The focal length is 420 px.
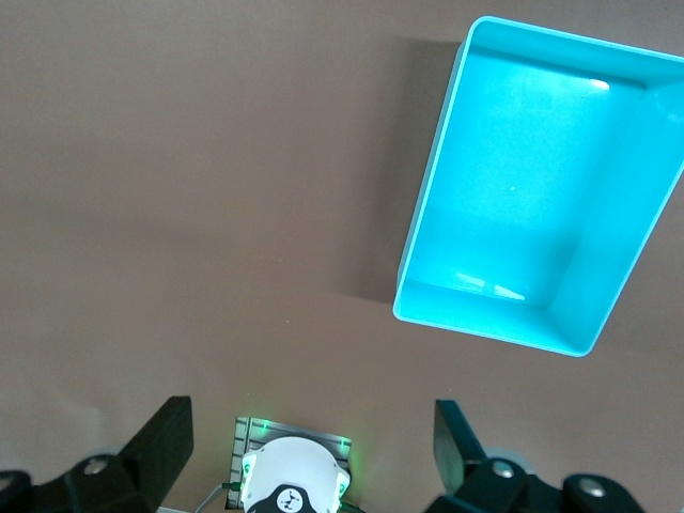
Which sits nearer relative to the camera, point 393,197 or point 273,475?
point 393,197

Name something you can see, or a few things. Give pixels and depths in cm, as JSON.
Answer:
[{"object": "bin", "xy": [429, 246], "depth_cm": 55.8}]

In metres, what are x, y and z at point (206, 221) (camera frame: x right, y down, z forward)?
(-0.189, -0.050, 0.568)

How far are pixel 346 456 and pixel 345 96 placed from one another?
0.578 metres

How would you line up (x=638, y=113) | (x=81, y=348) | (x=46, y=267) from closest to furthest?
(x=638, y=113), (x=46, y=267), (x=81, y=348)

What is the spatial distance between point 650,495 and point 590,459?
132 mm

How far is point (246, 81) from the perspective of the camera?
49.8 cm

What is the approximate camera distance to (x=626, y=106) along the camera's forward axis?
47.6 cm

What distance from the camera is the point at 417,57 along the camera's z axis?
1.558ft

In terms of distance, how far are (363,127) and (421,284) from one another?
225mm

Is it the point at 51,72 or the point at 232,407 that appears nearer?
the point at 51,72

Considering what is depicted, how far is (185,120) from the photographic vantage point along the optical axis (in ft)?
1.705

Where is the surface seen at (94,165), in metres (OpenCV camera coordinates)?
(-0.335, -0.125, 0.550)

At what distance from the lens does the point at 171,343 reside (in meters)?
0.649

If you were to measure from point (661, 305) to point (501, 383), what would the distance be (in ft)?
0.796

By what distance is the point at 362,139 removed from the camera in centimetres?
51.3

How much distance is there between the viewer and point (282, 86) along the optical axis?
1.629 ft

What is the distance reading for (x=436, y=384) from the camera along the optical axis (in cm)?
64.0
